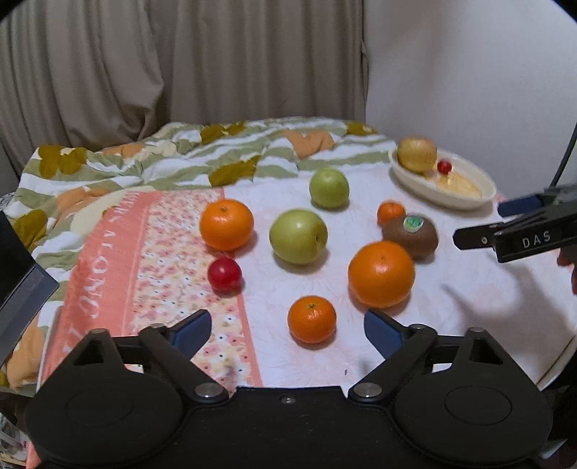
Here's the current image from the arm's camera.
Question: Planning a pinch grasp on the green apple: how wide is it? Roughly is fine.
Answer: 2 inches

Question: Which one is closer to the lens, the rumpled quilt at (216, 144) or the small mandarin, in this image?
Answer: the small mandarin

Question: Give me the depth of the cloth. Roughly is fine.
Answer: 9 inches

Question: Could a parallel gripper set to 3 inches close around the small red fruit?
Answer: yes

